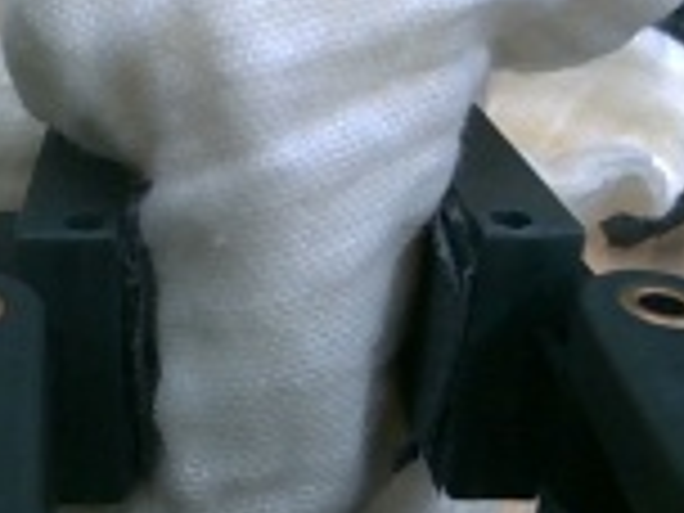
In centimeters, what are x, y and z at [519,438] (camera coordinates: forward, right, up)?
(9.0, 1.5, -1.6)

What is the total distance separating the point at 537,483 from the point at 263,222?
3.3 cm

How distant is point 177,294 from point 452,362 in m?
0.02

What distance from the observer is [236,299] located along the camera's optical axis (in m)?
0.09

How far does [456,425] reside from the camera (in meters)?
0.09

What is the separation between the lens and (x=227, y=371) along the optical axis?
0.09m

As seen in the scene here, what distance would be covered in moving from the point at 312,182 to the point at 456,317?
17 millimetres

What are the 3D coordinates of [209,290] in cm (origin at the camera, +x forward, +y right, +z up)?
(8.5, -1.2, -0.3)

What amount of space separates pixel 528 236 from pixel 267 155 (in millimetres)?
22

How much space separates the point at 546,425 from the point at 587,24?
4.1cm

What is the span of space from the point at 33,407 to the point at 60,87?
3.1 cm

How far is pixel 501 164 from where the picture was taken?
0.312ft

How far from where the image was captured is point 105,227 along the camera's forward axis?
0.259 feet

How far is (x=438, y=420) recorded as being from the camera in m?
0.09

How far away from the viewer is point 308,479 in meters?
0.09

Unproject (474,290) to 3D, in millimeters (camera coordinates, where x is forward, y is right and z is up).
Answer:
(84, 11, -3)

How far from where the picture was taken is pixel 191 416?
0.09m

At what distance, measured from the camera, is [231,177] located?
0.265ft
